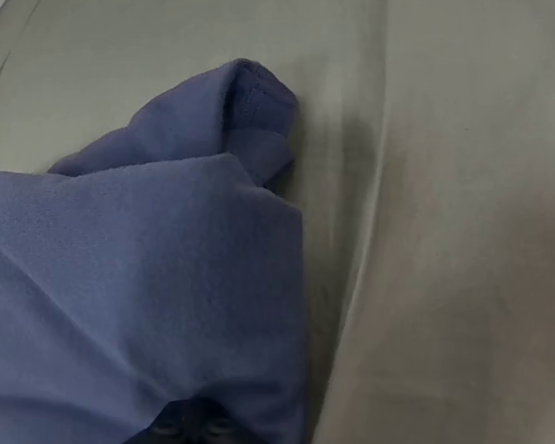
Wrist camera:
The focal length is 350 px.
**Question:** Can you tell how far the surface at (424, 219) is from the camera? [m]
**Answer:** 0.095 m from the camera.

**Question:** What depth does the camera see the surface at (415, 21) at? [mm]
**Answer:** It's roughly 108 mm from the lens.

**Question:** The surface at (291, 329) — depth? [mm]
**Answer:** Depth: 98 mm.

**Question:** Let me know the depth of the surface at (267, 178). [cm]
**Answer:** Maybe 11.5 cm.

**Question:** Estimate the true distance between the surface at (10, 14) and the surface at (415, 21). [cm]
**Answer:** The distance is about 84.5 cm.

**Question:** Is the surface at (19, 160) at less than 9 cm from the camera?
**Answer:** No.

